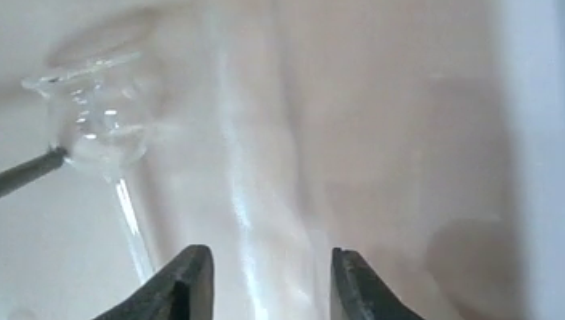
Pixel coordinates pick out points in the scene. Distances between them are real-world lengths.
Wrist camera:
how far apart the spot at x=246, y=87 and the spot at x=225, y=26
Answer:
I'd say 2.1 cm.
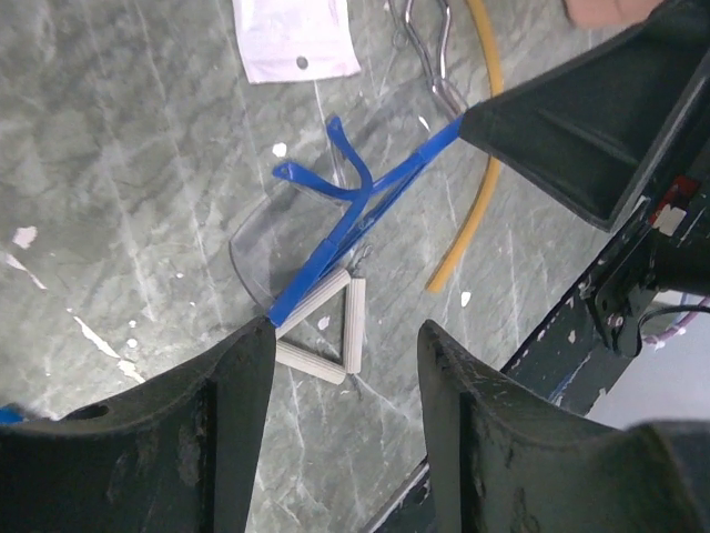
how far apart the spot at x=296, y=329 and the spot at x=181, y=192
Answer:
I'd say 9.1 cm.
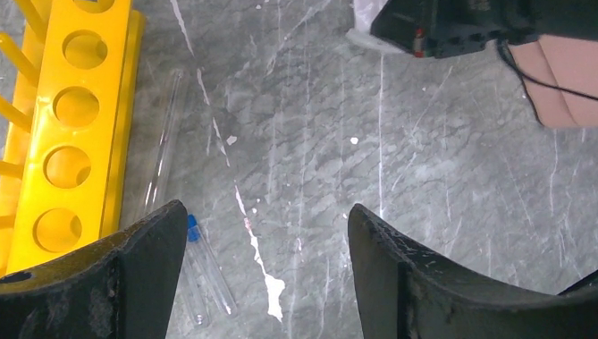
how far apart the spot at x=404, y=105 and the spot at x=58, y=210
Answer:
I'd say 30.4 cm.
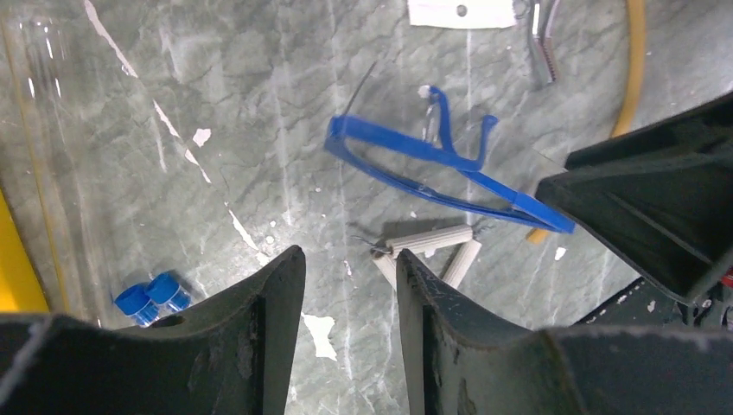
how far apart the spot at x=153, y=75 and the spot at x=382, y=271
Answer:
I'd say 15.0 cm.
